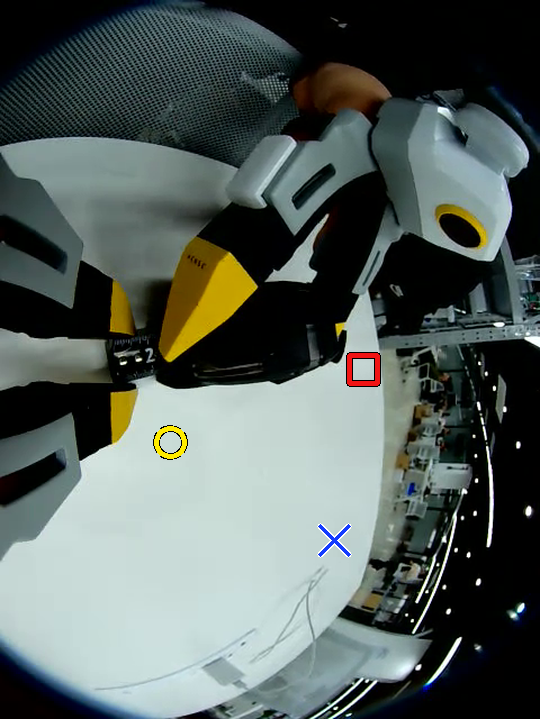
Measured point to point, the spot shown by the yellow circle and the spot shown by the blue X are 0.332m apart.
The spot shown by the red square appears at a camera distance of 0.372m.
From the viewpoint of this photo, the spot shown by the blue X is 0.286m away.
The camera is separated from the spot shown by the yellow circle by 0.136m.
